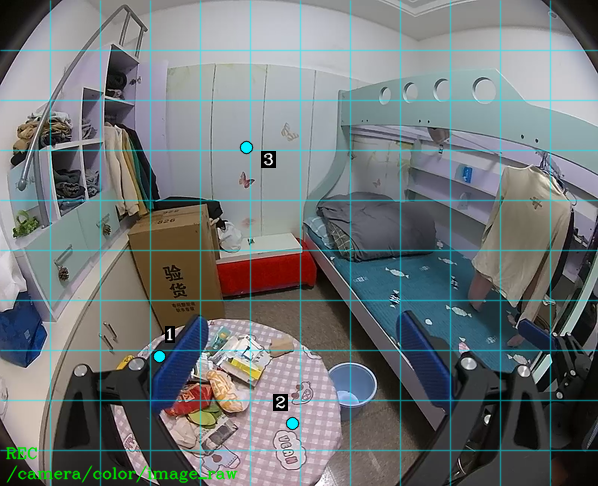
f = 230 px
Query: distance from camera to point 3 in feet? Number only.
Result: 5.3
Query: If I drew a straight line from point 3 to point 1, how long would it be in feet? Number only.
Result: 5.8
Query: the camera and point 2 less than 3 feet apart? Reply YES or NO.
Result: YES
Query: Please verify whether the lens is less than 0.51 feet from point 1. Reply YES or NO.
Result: YES
